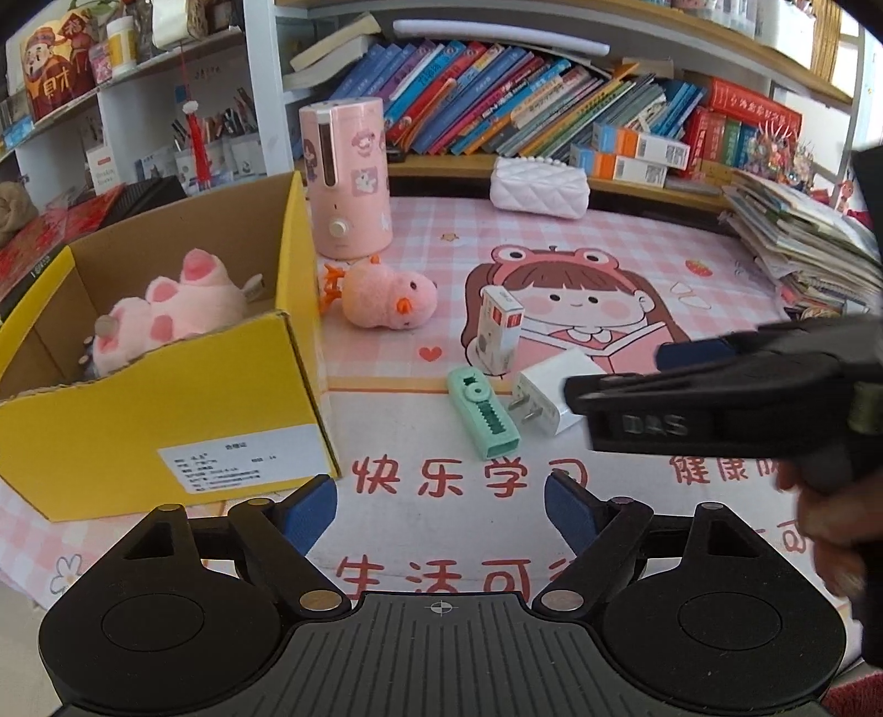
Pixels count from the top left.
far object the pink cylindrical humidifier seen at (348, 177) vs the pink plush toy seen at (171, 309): The pink cylindrical humidifier
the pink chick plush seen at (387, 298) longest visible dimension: 7.3 centimetres
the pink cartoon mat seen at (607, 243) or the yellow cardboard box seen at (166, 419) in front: The yellow cardboard box
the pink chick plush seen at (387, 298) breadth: 4.6 centimetres
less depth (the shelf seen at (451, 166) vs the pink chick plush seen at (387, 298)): The pink chick plush
